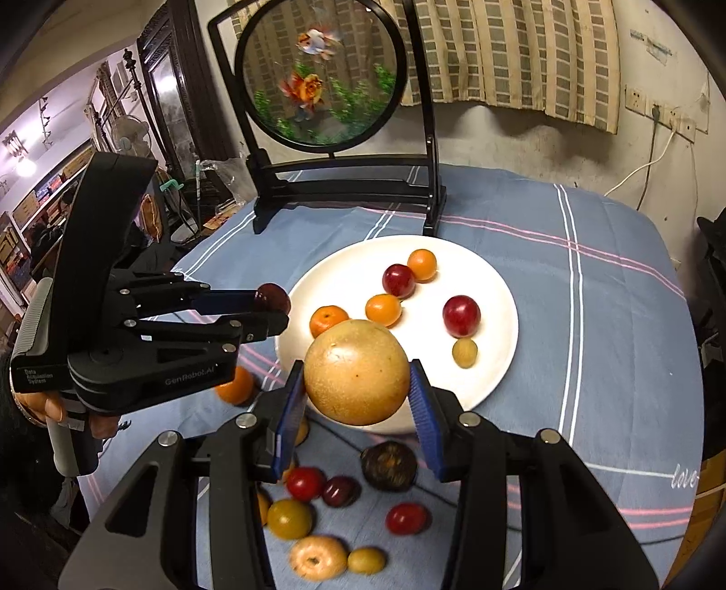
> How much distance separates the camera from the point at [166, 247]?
162.7 centimeters.
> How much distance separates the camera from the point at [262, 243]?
48.6 centimeters.
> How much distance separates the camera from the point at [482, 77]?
61.2 centimeters.
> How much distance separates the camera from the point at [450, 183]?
49.0 centimeters.
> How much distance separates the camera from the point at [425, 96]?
29.4 centimeters.
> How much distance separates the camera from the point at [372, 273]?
36.1 centimeters.
